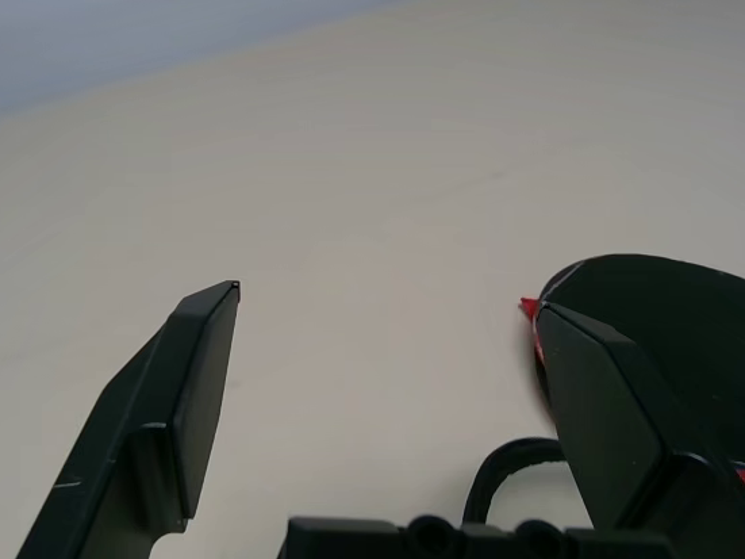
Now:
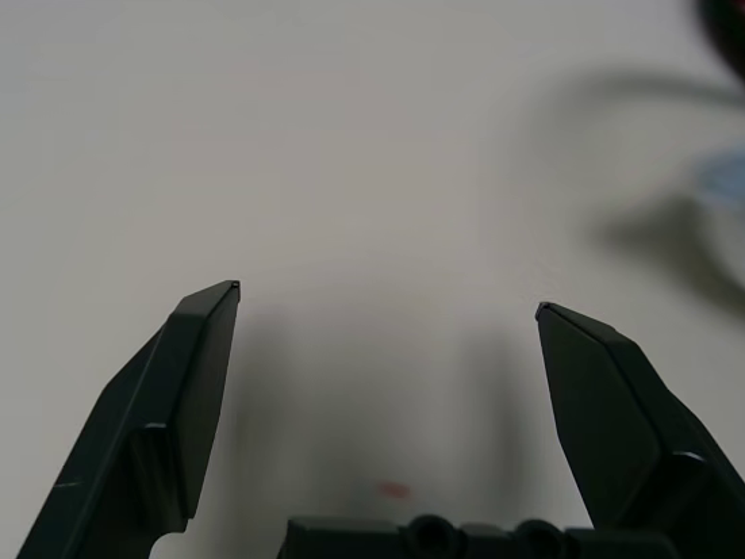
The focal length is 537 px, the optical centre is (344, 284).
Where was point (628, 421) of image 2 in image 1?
on the gripper
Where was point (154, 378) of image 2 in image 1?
on the gripper
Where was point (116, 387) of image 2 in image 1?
on the gripper
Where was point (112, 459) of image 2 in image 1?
on the gripper
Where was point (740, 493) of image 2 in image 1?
on the gripper
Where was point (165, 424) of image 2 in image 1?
on the gripper
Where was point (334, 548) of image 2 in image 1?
on the gripper
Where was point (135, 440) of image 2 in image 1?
on the gripper
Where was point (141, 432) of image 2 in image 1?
on the gripper
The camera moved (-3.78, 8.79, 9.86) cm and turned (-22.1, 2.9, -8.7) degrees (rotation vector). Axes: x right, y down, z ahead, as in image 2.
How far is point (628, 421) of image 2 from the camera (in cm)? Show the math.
Match in image 1: it moves with the camera, so can't triangulate
Estimated depth ≈ 8.7 cm
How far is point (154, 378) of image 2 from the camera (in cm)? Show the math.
Match in image 1: it moves with the camera, so can't triangulate
Estimated depth ≈ 8.5 cm
